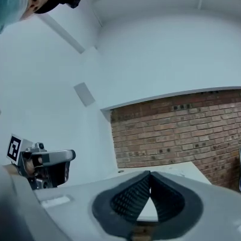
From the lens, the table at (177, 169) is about 61 centimetres away.
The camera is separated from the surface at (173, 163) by 73 centimetres.
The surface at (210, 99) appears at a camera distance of 63 centimetres.
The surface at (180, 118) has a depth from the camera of 77 centimetres.
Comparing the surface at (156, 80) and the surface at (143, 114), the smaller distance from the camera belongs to the surface at (156, 80).
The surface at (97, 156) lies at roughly 91 centimetres from the camera.
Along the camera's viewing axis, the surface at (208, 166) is 56 centimetres out.
